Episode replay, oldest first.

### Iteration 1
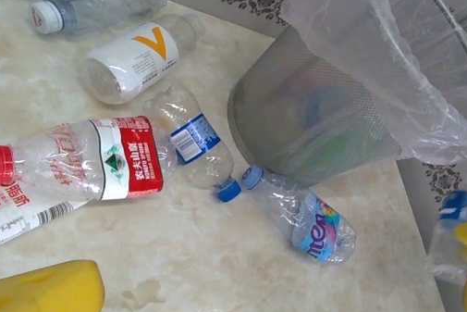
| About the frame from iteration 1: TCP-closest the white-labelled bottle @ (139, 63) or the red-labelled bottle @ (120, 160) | red-labelled bottle |

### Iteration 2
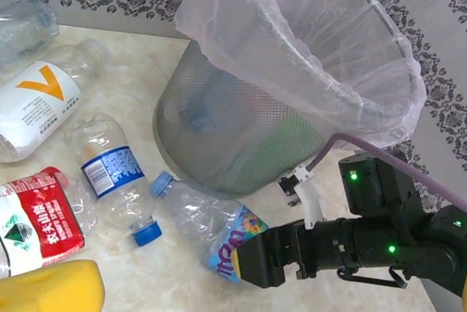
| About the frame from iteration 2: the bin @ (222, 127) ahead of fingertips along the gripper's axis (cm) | 31 |

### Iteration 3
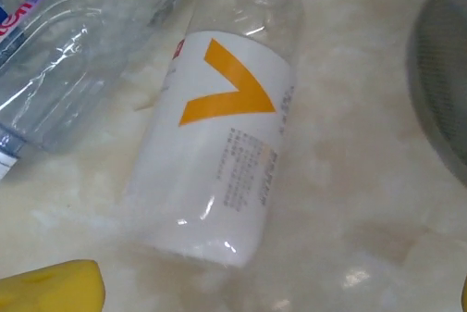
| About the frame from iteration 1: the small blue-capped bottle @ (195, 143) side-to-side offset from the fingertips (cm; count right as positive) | -10 |
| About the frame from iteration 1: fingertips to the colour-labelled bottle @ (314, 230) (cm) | 41 |
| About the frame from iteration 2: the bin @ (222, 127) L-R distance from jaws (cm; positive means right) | -7 |
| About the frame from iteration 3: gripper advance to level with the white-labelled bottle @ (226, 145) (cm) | 8 |
